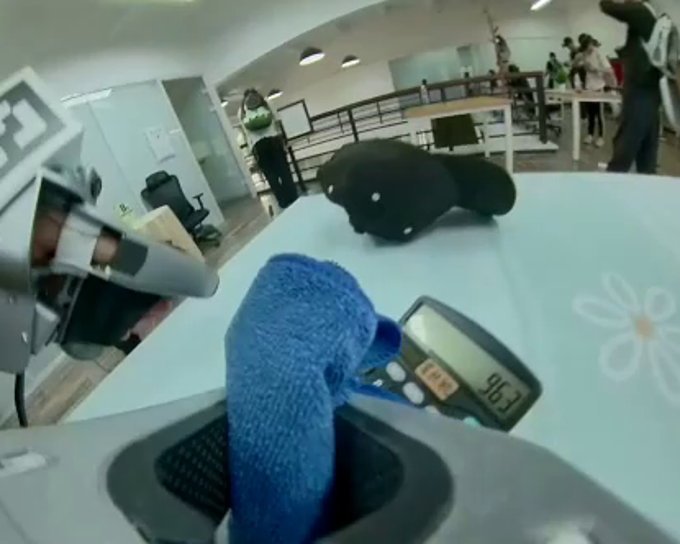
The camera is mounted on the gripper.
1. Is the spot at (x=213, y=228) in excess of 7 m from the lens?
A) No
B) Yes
A
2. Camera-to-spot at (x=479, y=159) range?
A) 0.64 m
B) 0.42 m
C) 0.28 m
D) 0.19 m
C
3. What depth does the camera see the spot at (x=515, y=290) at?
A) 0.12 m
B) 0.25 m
B
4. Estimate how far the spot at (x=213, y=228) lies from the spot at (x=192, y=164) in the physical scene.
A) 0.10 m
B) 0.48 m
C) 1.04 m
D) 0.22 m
C
